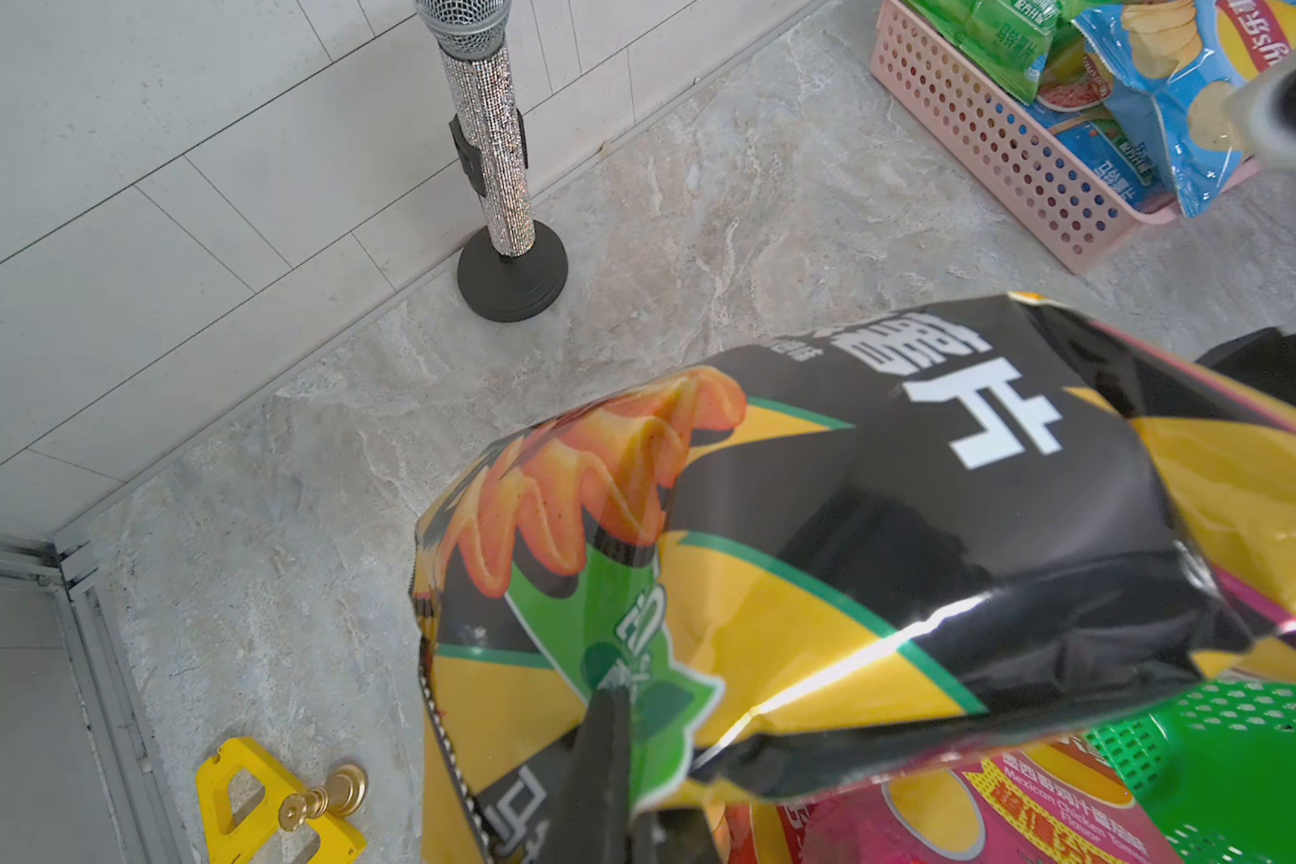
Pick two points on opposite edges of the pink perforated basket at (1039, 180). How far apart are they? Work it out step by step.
True size ~ 31.5 cm
Opposite edges: (881, 7), (1127, 239)
Size in pixels = sqrt((1127 - 881)**2 + (239 - 7)**2) = 338 px
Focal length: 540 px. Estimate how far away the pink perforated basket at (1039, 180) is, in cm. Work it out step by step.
Distance = focal length * true size / size in pixels = 540 * 31.5 / 338 = 50.3 cm
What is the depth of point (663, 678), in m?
0.070
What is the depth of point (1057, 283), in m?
0.511
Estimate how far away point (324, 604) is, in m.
0.444
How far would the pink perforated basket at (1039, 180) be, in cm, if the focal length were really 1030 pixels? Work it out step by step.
Distance = focal length * true size / size in pixels = 1030 * 31.5 / 338 = 96.0 cm
